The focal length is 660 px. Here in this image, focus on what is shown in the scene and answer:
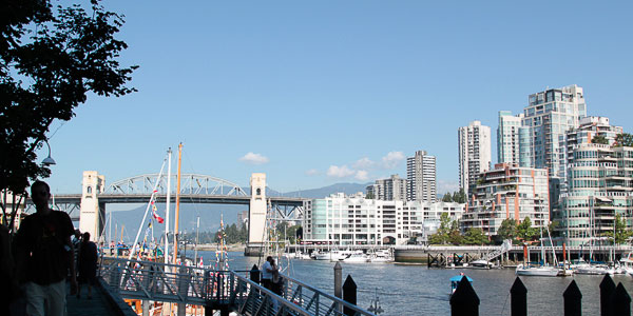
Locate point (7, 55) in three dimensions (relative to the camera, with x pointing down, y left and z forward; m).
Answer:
(-2.58, 7.75, 16.56)

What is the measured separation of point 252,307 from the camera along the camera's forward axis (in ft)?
63.3

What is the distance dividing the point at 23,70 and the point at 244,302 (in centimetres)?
942

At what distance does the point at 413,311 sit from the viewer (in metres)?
50.9

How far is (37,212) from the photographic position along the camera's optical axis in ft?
27.6

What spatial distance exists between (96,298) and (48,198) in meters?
10.9

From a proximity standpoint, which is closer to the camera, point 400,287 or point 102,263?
point 102,263

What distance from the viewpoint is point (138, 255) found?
222ft

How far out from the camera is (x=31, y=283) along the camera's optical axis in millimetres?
8539

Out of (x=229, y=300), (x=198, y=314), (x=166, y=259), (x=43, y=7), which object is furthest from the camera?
(x=166, y=259)

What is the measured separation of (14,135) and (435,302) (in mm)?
45708

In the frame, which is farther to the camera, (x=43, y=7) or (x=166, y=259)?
(x=166, y=259)

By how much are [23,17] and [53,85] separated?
2.35 m

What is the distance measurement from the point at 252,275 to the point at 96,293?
203 inches

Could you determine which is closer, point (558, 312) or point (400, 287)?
point (558, 312)

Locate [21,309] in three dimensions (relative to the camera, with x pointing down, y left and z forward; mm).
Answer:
(3016, 5874, 13133)

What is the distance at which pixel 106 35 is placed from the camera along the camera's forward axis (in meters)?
18.3

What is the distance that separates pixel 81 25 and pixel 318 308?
10064mm

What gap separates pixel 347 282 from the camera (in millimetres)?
18859

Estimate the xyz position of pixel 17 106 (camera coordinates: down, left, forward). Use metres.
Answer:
(-1.24, 7.24, 15.97)

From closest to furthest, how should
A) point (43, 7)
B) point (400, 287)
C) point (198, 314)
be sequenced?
point (43, 7) → point (198, 314) → point (400, 287)

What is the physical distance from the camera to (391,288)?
7181 centimetres

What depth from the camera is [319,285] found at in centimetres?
7512
